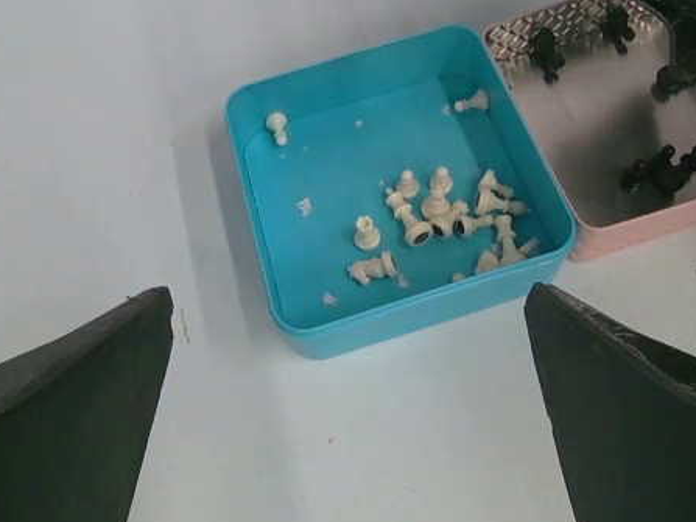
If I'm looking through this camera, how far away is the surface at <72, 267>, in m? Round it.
0.44

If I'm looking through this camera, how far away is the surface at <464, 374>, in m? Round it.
0.38

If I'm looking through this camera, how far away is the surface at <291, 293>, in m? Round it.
0.41

